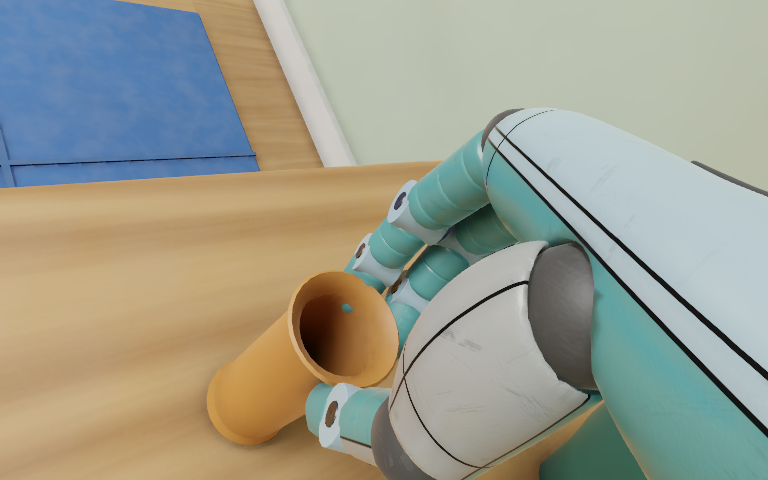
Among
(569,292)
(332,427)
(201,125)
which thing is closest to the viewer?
(569,292)

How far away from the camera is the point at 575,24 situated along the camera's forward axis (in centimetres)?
83.8

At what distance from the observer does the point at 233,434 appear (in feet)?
0.794

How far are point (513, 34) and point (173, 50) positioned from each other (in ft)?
2.705

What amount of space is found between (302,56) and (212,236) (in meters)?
1.197

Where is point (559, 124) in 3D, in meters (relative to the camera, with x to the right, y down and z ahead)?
(0.040, -0.026, 0.115)

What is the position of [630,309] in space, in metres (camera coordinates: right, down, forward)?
(0.035, 0.010, 0.072)

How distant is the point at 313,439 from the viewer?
274mm

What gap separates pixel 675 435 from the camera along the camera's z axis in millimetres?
62

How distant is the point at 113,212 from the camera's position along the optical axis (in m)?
0.268

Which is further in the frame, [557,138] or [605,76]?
[605,76]

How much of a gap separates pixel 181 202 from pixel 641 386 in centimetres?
27.4

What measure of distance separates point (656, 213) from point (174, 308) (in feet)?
0.795

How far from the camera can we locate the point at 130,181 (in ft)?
0.938

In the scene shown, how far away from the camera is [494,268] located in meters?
0.094

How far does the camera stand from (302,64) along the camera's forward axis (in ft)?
4.533

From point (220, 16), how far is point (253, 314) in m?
1.360

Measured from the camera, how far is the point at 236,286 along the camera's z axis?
28.8 cm

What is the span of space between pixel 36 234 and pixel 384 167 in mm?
241

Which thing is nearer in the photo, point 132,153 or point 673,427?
point 673,427

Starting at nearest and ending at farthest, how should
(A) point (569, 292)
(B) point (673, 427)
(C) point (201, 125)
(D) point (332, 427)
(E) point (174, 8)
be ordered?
(B) point (673, 427), (A) point (569, 292), (D) point (332, 427), (C) point (201, 125), (E) point (174, 8)

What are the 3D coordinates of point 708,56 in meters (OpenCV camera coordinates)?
(0.454, -0.257, 0.708)
